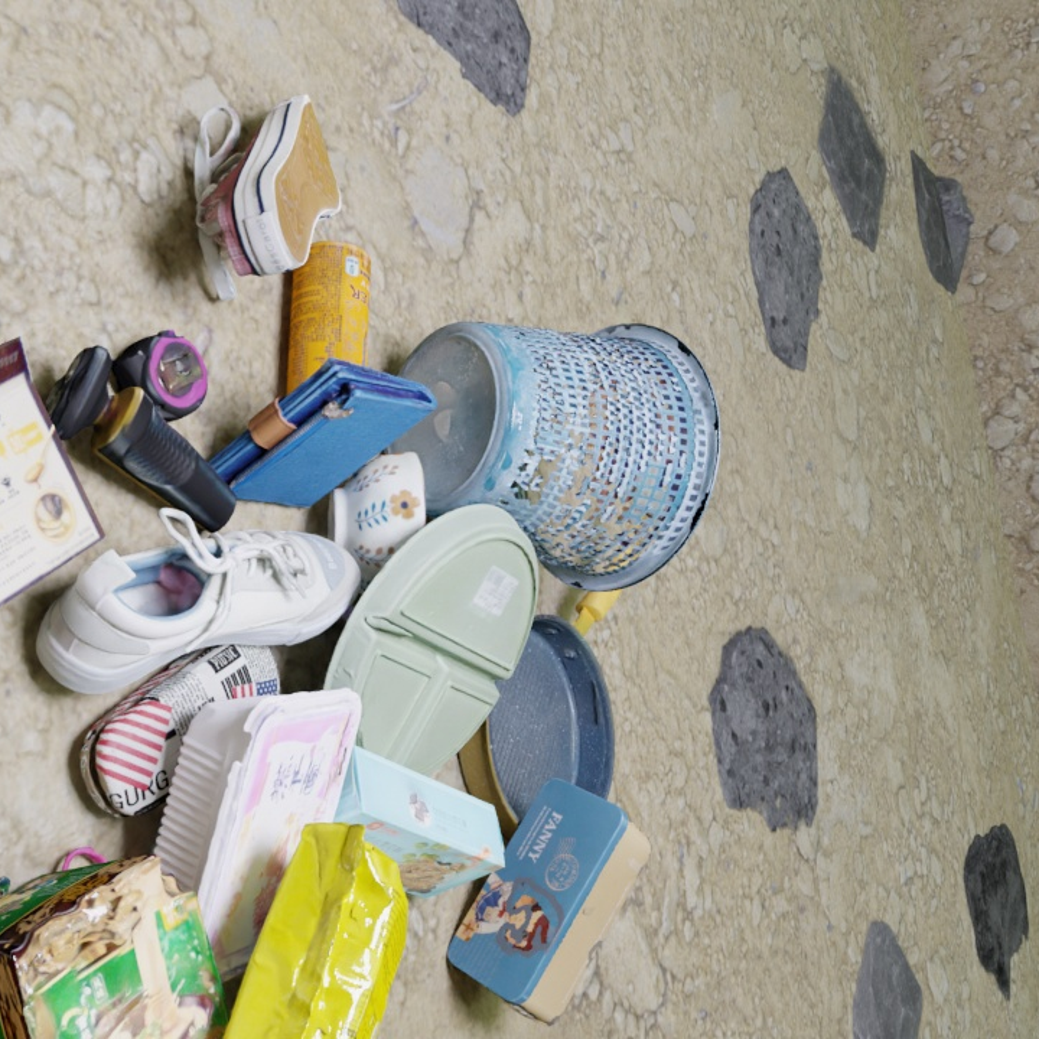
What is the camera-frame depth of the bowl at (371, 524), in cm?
96.0
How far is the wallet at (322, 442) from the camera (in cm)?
89.3
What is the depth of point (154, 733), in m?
0.794
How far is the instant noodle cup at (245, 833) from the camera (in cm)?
79.8
